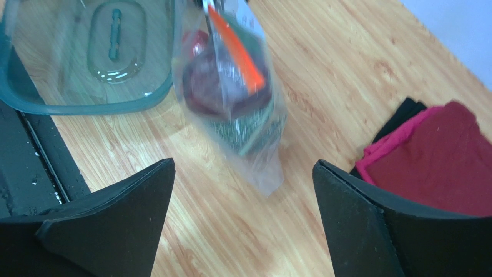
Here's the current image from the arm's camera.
> How far is the bag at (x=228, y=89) laterally from where the fingertips are?
left: 0.013 m
> how far forward must the claw go to be level with the bag
~0.089 m
